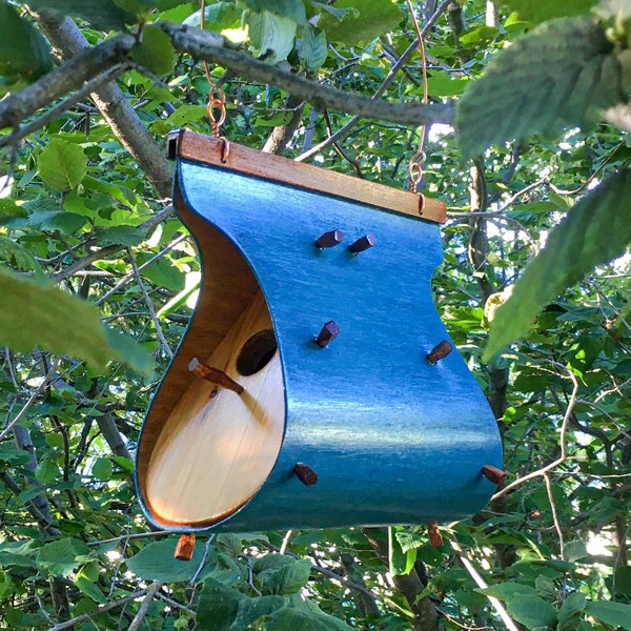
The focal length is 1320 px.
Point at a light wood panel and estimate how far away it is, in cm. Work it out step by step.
Location: (303, 176)
Edge pixels: (168, 140), (446, 214)
Span in the image = sqrt((446 - 168)**2 + (214 - 140)**2) = 288 px
Physical span ~ 20.7 cm
Depth = focal length * physical span / span in the image = 1320 * 20.7 / 288 = 94.9 cm
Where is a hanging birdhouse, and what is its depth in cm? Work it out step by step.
Location: (310, 359)
Edge pixels: (263, 154), (348, 523)
Span in the image = sqrt((348 - 263)**2 + (523 - 154)**2) = 379 px
Physical span ~ 26.8 cm
Depth = focal length * physical span / span in the image = 1320 * 26.8 / 379 = 93.3 cm
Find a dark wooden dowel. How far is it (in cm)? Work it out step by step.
Location: (215, 375)
Edge pixels: (189, 363), (243, 390)
Span in the image = sqrt((243 - 189)**2 + (390 - 363)**2) = 60 px
Physical span ~ 4.2 cm
Depth = focal length * physical span / span in the image = 1320 * 4.2 / 60 = 92.4 cm
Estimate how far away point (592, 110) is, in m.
0.466
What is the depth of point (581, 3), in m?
0.494
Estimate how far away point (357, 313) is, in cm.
93.4
